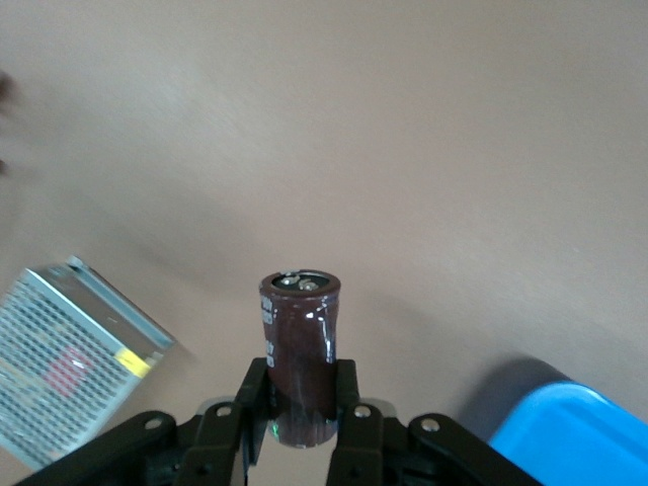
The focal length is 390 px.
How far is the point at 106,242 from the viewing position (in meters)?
0.287

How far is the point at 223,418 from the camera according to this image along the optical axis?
11.4 centimetres

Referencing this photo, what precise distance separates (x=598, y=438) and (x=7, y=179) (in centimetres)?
47.5

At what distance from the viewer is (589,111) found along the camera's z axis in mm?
270

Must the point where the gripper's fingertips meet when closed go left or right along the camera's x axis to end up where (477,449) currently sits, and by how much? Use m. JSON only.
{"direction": "right", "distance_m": 0.049}

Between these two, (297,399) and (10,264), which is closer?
(297,399)

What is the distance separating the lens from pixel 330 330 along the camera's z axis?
5.58 inches

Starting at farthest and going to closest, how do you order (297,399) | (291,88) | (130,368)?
(291,88) > (130,368) > (297,399)

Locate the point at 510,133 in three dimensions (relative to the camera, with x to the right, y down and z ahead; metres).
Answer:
(0.129, -0.080, 0.273)

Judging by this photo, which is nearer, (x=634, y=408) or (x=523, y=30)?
(x=523, y=30)

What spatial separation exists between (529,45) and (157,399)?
0.370m

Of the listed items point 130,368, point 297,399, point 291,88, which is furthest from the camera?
point 291,88

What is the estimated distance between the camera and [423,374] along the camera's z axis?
29.0 cm

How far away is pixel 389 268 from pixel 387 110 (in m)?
0.111

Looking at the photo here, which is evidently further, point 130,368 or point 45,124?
point 45,124

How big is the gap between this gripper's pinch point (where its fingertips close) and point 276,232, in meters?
0.142

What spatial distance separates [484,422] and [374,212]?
0.585 feet

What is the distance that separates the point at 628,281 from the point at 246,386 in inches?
11.21

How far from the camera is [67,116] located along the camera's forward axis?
0.916ft

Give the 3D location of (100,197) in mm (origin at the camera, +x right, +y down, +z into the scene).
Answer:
(-165, -36, 284)

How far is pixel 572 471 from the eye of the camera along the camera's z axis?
0.290 m

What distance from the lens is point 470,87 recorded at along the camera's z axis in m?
0.271

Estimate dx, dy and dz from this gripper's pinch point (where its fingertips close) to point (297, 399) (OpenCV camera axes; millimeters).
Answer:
(-1, -7, -23)

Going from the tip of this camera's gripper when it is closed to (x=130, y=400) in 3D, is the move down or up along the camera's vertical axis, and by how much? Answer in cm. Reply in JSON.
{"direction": "down", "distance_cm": 5.4}

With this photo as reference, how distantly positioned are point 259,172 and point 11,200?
185 millimetres

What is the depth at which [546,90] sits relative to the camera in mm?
270

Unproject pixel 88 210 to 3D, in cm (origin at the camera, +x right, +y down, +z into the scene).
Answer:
(-17.5, -2.7, 28.5)
